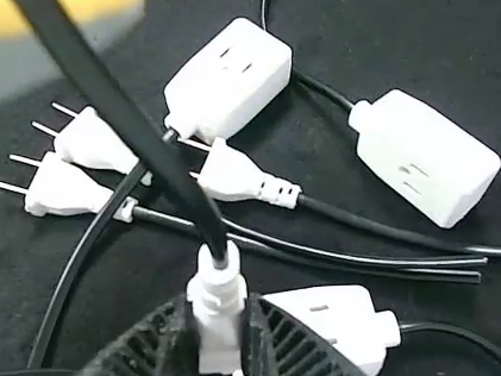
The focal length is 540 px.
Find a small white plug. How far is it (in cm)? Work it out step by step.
Position in the image: (230, 177)
Edge pixels: (206, 161), (276, 205)
Size in the image = sqrt((276 - 206)^2 + (205 - 161)^2) = 83 px
True size ≈ 3.1 cm
Depth = focal length * true size / size in the image = 540 * 3.1 / 83 = 20.2 cm
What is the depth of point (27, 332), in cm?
19.2
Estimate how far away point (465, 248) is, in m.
0.195
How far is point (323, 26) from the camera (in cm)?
24.3
